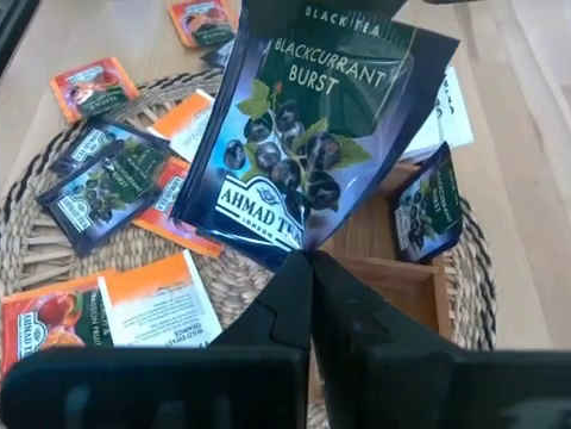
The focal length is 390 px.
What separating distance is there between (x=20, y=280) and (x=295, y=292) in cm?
25.5

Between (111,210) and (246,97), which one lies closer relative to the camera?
(246,97)

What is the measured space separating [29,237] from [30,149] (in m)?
0.084

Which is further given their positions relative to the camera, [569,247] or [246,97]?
[569,247]

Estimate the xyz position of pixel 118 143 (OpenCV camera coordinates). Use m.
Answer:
(-0.137, -0.058, 0.312)

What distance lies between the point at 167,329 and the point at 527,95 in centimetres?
41.5

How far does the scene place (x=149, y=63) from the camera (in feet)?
1.219

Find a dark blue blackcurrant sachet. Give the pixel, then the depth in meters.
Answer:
(302, 131), 0.107 meters

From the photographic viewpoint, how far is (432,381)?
0.043m

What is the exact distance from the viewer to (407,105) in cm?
9.8

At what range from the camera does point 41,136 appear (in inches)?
12.46

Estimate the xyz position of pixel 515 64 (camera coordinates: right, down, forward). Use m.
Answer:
(0.251, -0.163, 0.433)

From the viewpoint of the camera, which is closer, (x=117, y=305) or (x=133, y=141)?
(x=117, y=305)

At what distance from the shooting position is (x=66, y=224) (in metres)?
0.275

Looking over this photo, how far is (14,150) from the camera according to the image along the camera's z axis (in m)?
0.308

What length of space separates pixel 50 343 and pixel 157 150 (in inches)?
6.32

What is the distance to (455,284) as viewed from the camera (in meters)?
0.299

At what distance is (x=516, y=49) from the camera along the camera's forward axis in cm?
44.6
